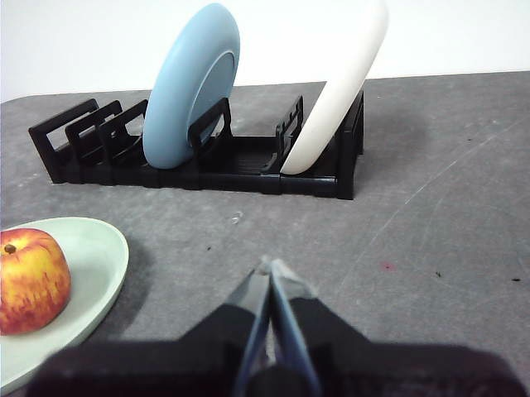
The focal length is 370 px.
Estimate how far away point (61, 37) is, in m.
0.84
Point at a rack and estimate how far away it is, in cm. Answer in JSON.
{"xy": [109, 150], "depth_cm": 46.2}
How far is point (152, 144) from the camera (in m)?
0.39
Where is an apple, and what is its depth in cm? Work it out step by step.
Location: (36, 272)
Edges: (35, 229), (35, 329)
Size in the image = 329 − 229 = 100 px
Real size ≈ 7.4 cm
Depth = focal length × real size ÷ size in the image = 370 × 7.4 ÷ 100 = 27.4 cm
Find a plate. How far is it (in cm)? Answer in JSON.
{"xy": [94, 247], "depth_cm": 35.8}
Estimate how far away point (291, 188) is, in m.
0.41
